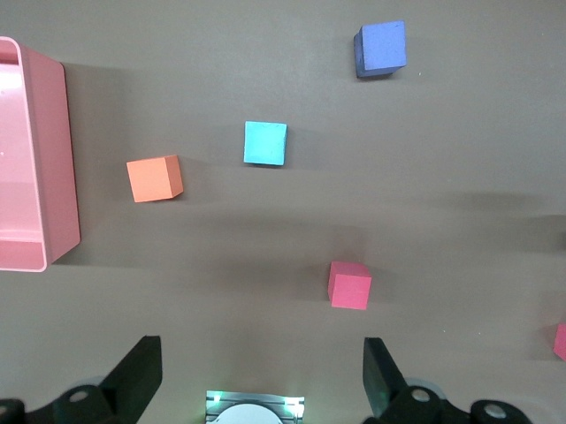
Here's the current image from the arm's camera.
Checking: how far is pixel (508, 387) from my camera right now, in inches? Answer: approx. 26.4 in
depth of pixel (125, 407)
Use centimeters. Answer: approx. 11.7 cm
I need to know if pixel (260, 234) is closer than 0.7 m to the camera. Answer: yep
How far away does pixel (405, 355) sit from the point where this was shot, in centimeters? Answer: approx. 65.3 cm
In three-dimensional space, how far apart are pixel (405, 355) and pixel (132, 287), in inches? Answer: approx. 20.8 in
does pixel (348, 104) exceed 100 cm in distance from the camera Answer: nope
